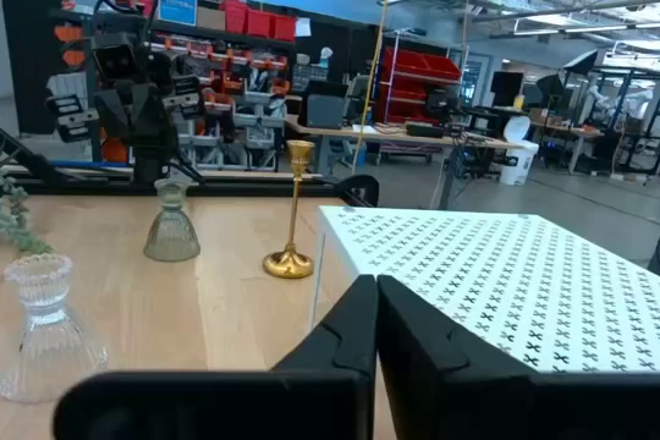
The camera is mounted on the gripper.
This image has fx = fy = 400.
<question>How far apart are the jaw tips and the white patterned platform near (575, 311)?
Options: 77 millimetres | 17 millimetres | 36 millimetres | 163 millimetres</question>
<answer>163 millimetres</answer>
